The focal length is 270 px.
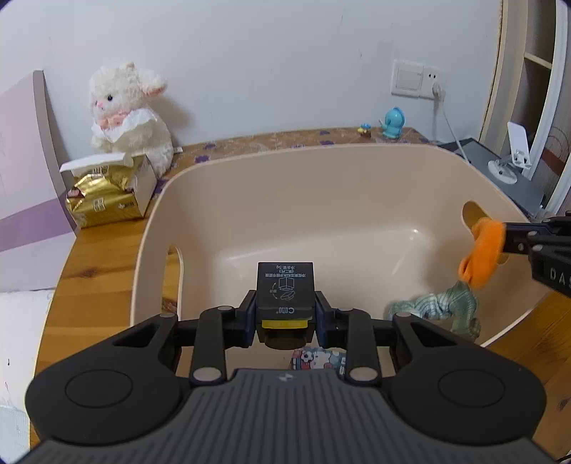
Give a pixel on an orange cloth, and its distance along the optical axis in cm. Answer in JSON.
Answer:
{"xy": [482, 250], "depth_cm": 15.6}

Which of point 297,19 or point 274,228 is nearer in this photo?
point 274,228

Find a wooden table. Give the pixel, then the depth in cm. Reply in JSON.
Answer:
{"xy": [100, 257], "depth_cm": 30.6}

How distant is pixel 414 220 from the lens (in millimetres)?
309

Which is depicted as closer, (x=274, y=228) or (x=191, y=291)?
(x=191, y=291)

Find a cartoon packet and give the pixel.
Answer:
(314,359)

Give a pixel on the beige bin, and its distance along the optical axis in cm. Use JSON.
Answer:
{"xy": [343, 170], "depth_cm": 25.7}

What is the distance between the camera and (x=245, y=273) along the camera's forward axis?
0.284 meters

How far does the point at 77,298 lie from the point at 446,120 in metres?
0.903

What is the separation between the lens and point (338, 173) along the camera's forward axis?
0.845 feet

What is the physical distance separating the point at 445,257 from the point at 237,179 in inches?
9.82

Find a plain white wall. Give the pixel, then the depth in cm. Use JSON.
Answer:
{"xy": [285, 54], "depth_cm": 44.7}

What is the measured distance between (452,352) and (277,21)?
1.841 feet

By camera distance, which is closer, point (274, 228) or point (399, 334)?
point (399, 334)

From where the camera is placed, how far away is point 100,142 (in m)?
0.360

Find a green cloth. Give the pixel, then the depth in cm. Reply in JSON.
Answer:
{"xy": [442, 308], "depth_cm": 20.9}

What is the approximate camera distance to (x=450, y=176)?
250 mm

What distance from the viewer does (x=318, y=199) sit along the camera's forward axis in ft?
0.901

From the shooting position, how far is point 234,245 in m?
0.291

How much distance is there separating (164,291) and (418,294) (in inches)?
10.89

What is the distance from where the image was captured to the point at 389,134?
0.541m

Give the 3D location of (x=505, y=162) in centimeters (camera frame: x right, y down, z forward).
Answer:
(59.5, -19.5, 52.0)

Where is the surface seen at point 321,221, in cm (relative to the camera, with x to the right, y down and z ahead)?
(3.9, -1.4, 29.5)
